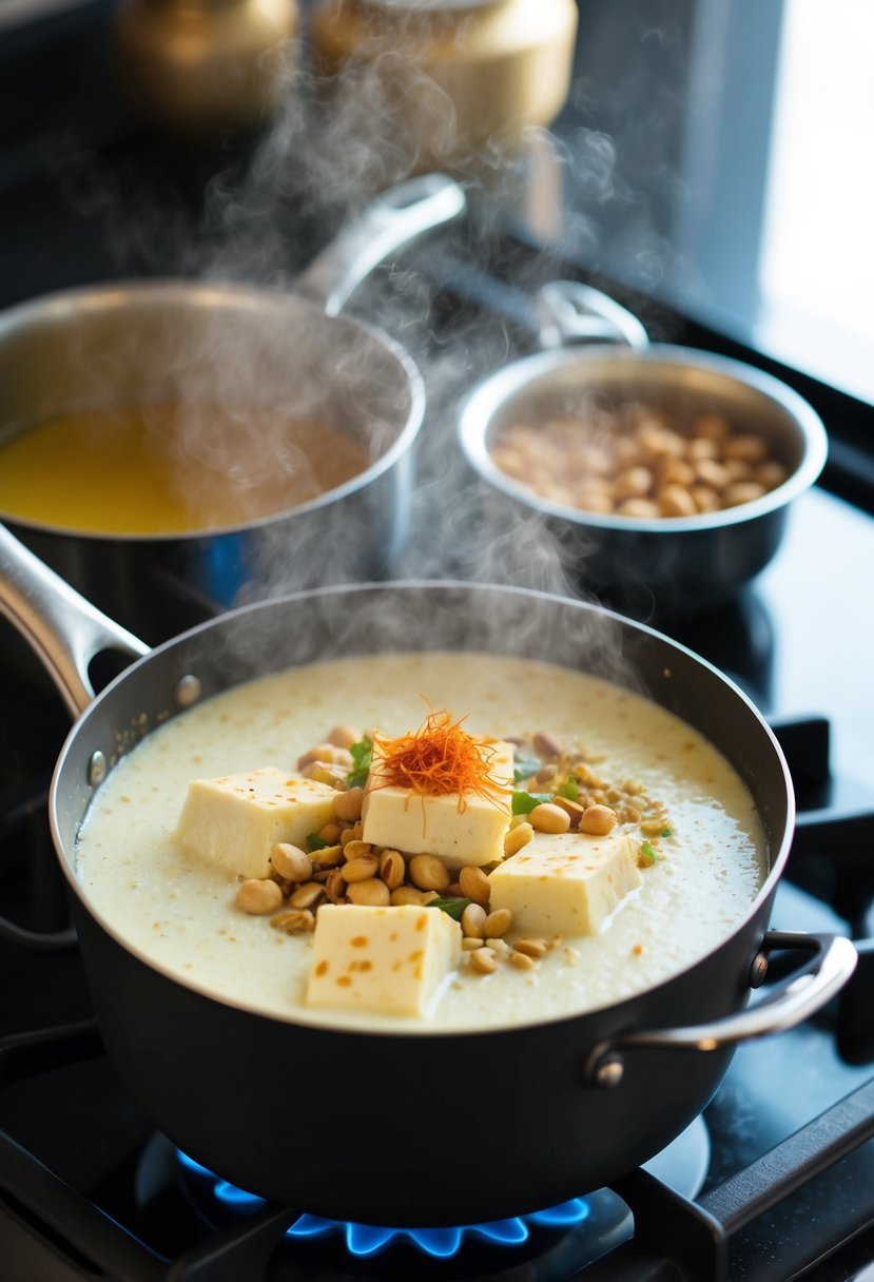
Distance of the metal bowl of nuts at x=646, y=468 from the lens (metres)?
I'd estimate 1.077 m.
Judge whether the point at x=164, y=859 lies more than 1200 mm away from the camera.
Nope.
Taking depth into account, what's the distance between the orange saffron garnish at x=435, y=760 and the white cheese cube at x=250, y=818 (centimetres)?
Roughly 6.5 cm.
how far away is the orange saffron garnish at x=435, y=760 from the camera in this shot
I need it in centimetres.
Its depth is about 77.8 cm.
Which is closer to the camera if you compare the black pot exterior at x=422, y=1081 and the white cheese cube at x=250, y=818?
Closer: the black pot exterior
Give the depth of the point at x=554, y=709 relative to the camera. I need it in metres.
Around 0.888 m.
